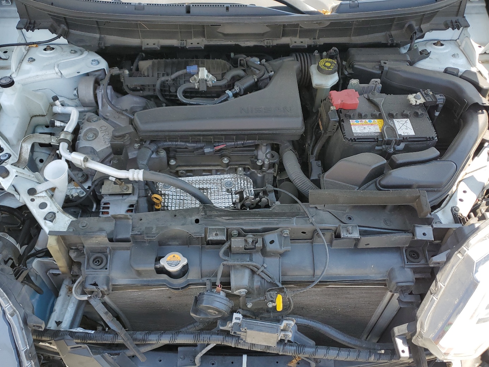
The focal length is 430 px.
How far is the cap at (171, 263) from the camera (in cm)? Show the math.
Endpoints: (166, 254), (184, 275)
Actual size ≈ 5.6 cm
Size in the image = √((184 − 166)² + (275 − 254)²) = 28 px
Distance = focal length × actual size / size in the image = 430 × 5.6 / 28 = 86.0 cm
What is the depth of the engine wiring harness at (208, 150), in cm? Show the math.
Endpoints: (139, 168), (268, 140)
Actual size ≈ 33.0 cm
Size in the image = √((268 − 139)² + (168 − 140)²) = 132 px
Distance = focal length × actual size / size in the image = 430 × 33.0 / 132 = 107.5 cm
